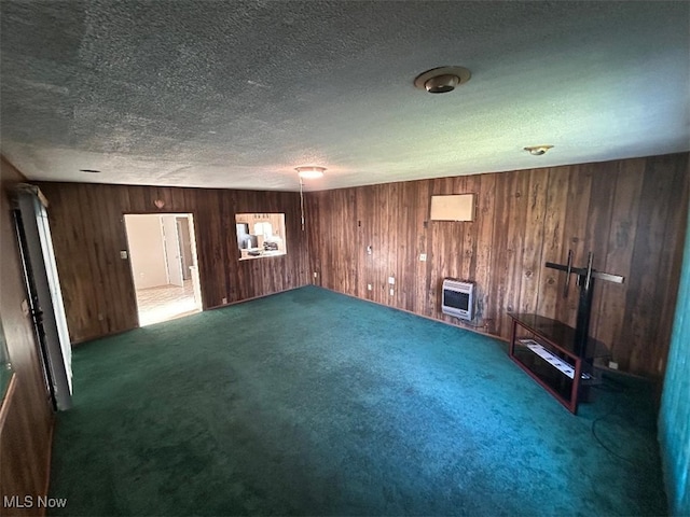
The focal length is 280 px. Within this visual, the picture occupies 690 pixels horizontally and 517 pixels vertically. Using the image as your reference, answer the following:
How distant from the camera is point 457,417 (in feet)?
8.62

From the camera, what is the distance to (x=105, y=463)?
2213 mm

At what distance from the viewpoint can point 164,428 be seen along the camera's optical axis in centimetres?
256

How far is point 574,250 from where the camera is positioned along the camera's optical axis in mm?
3467

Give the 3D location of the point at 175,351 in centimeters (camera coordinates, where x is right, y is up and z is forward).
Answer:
(-244, -134, 400)

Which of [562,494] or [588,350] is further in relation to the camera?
[588,350]

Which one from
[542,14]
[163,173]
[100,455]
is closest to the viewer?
[542,14]

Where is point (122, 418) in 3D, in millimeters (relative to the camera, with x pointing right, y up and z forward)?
(-2159, -1552, 2691)

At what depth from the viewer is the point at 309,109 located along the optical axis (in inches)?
56.9

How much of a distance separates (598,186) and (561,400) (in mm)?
2445

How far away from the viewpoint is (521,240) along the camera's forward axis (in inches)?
153

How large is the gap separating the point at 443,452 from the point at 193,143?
311cm

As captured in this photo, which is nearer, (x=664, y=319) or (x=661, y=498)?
(x=661, y=498)

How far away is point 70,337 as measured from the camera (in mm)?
4238

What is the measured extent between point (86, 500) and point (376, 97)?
3183 mm

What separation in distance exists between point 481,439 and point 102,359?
4.74 m

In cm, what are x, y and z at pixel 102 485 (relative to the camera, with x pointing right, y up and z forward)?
(-178, -167, 204)

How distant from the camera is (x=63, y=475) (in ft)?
6.92

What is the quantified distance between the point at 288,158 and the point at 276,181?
198cm

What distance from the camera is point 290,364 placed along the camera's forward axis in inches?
142

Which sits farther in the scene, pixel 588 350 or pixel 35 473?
pixel 588 350

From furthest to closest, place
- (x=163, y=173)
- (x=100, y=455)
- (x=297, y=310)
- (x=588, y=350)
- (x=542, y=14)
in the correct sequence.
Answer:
(x=297, y=310), (x=163, y=173), (x=588, y=350), (x=100, y=455), (x=542, y=14)

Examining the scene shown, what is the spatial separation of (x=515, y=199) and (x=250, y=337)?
14.6ft
